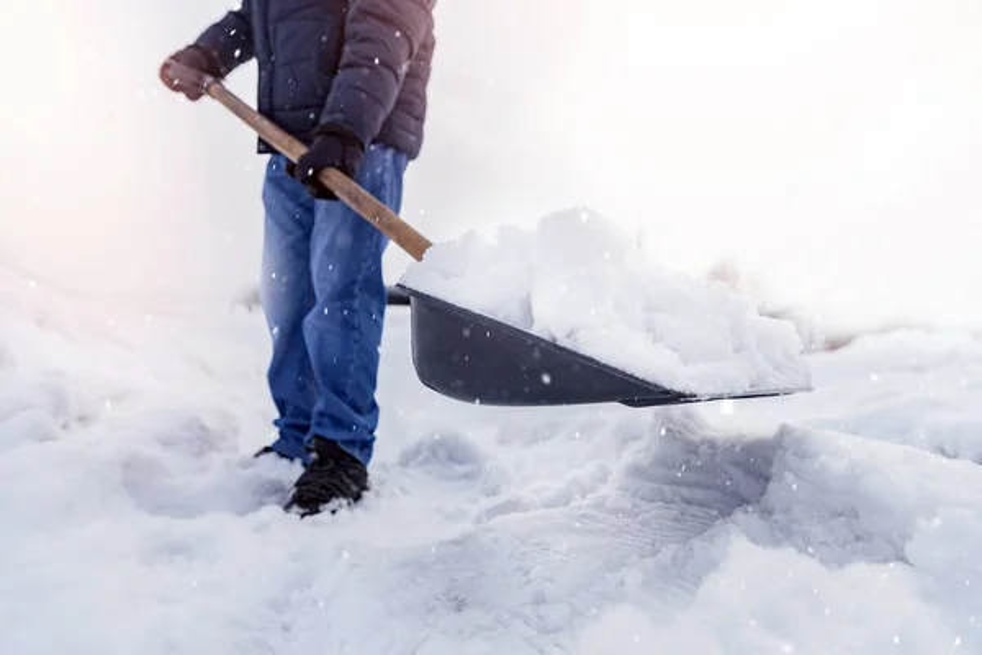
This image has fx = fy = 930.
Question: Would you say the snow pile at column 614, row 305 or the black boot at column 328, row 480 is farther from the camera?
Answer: black boot

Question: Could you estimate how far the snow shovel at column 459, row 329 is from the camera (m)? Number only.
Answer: 1.693

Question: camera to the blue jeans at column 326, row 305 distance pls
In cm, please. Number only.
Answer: 203.1

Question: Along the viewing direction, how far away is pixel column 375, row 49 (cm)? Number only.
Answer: 190.2

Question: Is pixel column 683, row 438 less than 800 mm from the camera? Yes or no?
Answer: No

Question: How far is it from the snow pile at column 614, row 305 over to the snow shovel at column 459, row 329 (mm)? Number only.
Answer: 291

